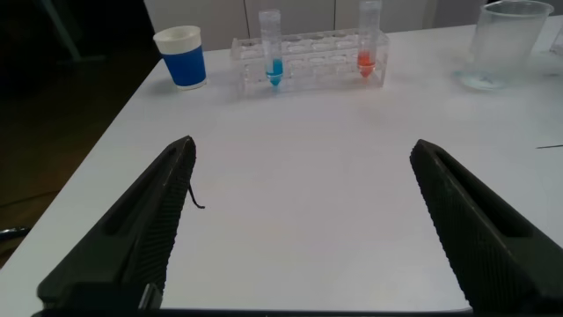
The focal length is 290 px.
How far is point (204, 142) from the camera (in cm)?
38.4
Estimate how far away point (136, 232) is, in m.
0.073
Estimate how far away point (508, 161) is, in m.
0.309
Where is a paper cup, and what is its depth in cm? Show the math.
Position in the image: (188, 75)
Endpoints: (176, 27), (183, 89)
Size in pixels = √((183 - 176)² + (89 - 27)²) = 62 px
True size ≈ 10.5 cm
Depth = focal length · true size / size in pixels = 290 · 10.5 / 62 = 49.1 cm
